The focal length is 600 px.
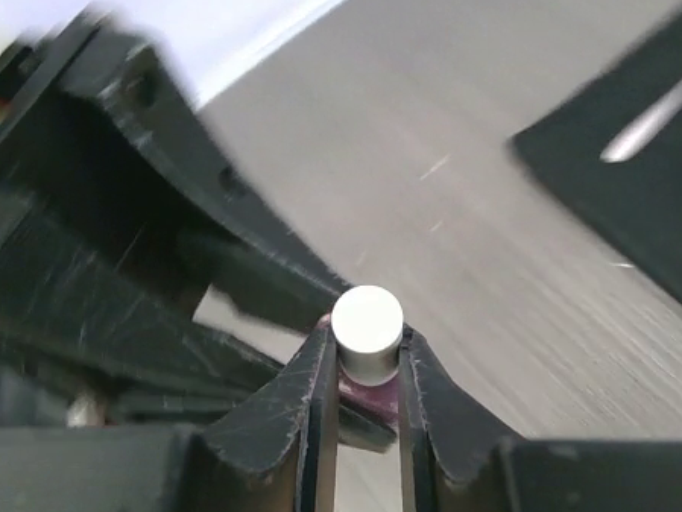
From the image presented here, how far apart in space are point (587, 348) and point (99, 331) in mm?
397

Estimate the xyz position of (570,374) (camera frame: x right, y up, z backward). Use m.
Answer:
(0.174, -0.090, -0.437)

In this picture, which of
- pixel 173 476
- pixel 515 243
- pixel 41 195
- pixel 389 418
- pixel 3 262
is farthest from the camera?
pixel 515 243

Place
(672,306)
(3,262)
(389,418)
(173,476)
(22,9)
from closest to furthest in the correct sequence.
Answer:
1. (173,476)
2. (3,262)
3. (389,418)
4. (672,306)
5. (22,9)

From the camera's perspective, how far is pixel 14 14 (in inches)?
21.62

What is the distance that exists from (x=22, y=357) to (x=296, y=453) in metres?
0.085

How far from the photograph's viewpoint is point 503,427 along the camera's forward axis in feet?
0.272

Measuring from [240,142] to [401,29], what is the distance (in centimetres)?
20.9

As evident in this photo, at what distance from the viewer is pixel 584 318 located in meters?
0.454

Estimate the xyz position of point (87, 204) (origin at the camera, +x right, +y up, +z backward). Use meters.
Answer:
(-0.062, 0.013, -0.150)

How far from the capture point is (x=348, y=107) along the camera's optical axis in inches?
24.00

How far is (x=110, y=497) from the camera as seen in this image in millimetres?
33

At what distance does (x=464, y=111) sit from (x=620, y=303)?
234 millimetres

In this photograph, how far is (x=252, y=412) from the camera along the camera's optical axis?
0.304 feet

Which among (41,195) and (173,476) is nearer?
(173,476)

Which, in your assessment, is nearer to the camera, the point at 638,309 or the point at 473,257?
the point at 638,309

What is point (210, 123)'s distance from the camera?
648 millimetres

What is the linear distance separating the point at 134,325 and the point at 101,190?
3.7cm

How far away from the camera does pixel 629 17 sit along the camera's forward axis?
1.870 feet

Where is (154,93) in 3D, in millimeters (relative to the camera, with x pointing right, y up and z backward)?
(-44, 38, -145)

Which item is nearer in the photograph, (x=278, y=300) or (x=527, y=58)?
(x=278, y=300)

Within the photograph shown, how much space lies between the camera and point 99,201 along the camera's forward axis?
0.153m

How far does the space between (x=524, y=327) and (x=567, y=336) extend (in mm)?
33
